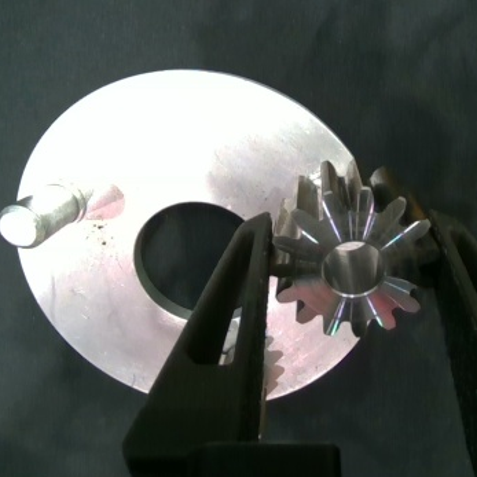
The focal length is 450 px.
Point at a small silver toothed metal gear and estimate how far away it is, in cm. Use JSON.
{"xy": [347, 242], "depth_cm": 10.4}
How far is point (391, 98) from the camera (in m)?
0.147
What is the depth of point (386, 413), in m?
0.203
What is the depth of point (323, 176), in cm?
11.8
